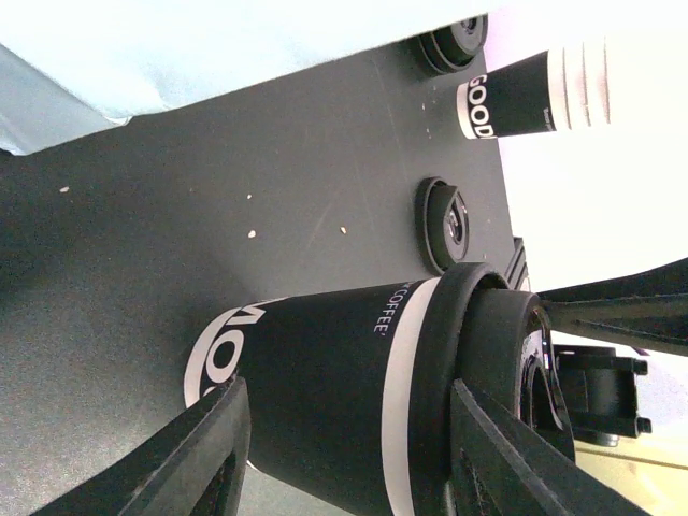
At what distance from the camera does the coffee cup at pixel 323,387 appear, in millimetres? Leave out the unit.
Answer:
114
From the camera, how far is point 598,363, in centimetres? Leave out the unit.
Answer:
37.1
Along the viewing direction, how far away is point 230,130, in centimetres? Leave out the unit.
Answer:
18.7
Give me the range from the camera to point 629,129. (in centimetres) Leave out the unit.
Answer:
57.0
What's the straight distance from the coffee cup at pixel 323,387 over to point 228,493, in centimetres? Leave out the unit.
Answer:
3.9
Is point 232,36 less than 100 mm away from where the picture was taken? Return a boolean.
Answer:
true
